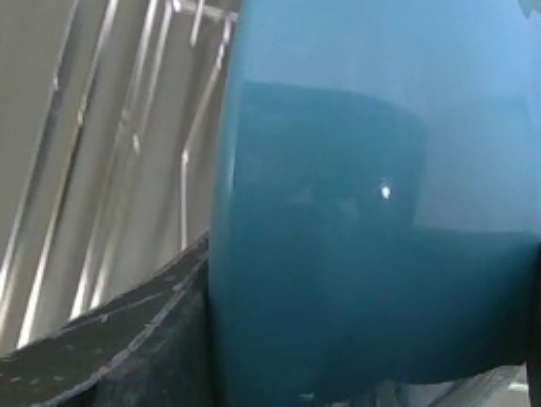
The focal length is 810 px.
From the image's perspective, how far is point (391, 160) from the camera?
0.108 meters

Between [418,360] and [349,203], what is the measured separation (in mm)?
26

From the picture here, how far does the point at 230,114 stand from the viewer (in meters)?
0.106

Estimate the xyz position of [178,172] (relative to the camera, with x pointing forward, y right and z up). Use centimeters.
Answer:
(30.6, -3.3, 1.2)

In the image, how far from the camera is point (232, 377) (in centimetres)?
11.4

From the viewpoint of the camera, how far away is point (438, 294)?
0.370 ft

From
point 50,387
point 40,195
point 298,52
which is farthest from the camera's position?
point 40,195

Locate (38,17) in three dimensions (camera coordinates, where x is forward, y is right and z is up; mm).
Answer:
(302, -82, 67)

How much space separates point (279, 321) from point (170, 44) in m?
0.214

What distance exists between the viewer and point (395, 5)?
0.357 ft

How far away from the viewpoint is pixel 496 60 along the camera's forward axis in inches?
4.46

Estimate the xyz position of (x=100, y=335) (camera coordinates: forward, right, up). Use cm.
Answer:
(9.5, -1.8, -1.4)

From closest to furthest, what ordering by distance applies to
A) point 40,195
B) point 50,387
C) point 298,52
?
1. point 50,387
2. point 298,52
3. point 40,195

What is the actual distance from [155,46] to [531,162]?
0.213m

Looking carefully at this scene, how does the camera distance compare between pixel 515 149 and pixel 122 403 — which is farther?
pixel 515 149

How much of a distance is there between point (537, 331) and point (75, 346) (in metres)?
0.070

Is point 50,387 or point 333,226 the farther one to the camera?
point 333,226

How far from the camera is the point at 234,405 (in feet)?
0.382

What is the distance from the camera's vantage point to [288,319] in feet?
0.362

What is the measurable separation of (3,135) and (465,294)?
0.732 ft

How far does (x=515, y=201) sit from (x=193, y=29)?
214mm

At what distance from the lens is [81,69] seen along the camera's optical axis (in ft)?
0.996
